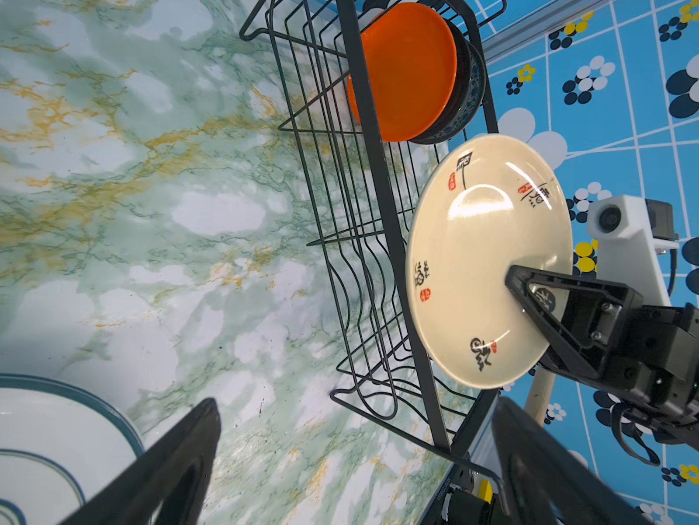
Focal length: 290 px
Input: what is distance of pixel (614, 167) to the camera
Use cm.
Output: 54.5 cm or so.
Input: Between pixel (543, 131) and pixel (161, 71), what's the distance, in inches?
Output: ~27.0 in
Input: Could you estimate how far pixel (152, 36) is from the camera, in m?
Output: Close to 0.240 m.
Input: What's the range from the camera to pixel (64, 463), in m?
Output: Maybe 0.170 m.
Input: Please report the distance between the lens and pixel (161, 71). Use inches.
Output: Maybe 9.6 in.
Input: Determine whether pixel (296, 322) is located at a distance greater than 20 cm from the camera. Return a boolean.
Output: True
